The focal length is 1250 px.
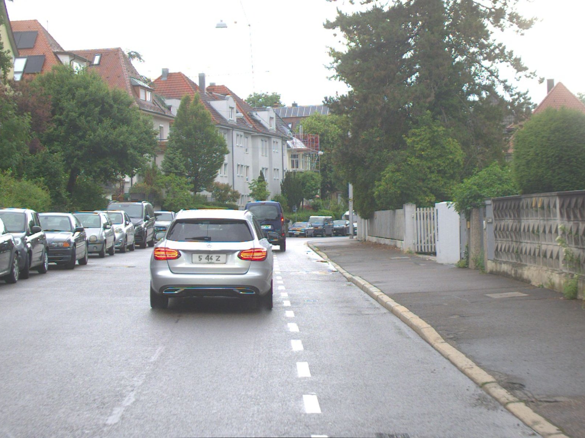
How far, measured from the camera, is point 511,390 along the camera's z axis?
10232 mm

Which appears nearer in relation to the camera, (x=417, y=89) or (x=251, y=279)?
(x=251, y=279)

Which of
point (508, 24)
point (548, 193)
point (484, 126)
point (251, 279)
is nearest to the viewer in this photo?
point (251, 279)

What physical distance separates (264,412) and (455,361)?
11.7 feet

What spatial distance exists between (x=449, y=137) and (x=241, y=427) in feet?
113

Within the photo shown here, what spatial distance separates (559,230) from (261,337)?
6.45m

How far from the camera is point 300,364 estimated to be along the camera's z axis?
479 inches

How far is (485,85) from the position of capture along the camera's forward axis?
45550 mm

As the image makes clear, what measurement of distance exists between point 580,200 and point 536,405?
8.68 m

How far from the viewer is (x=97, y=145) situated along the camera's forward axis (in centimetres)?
6289

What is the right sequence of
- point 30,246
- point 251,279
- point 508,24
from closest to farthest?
point 251,279 < point 30,246 < point 508,24

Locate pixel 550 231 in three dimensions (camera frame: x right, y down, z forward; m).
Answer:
(4.02, 0.19, 19.63)

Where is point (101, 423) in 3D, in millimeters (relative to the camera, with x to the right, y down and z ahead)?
(-1360, 1445, 8895)

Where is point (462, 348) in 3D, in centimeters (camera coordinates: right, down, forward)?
(178, 135, 1317)

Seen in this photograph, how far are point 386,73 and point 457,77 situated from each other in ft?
8.18

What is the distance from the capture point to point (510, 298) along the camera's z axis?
723 inches

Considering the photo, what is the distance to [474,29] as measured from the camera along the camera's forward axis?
4342 cm

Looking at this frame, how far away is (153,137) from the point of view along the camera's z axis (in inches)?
2591

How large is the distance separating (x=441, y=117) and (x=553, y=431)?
3373 cm

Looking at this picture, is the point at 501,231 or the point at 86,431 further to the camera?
the point at 501,231

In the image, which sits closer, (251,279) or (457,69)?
(251,279)

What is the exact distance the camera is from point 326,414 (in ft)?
30.4

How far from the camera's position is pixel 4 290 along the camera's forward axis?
2234 cm
